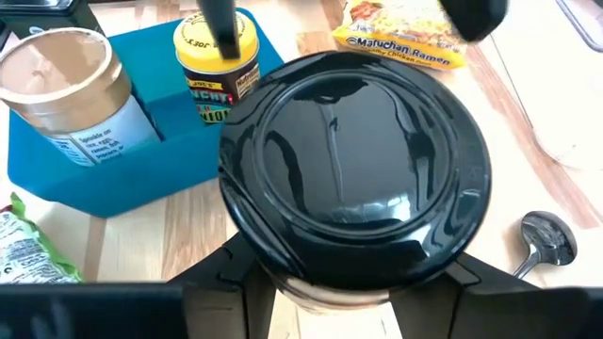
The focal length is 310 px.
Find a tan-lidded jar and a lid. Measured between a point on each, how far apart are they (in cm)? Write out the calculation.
Tan-lidded jar: at (66, 85), depth: about 15.4 cm
Lid: at (354, 160), depth: about 4.8 cm
Difference across the image: about 13.5 cm
Depth difference = 15.4 - 4.8 = 10.6 cm
Distance = sqrt(difference across the image^2 + depth difference^2) = sqrt(13.5^2 + 10.6^2) = 17.2 cm
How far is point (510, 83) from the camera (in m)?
0.32
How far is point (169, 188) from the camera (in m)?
0.24
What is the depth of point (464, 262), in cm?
6.8
